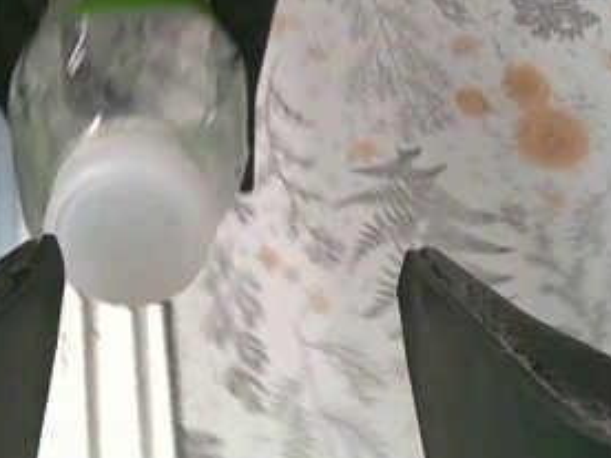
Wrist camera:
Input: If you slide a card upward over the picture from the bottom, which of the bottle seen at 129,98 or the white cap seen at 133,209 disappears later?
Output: the bottle
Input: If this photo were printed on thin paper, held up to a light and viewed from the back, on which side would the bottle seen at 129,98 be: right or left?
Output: right
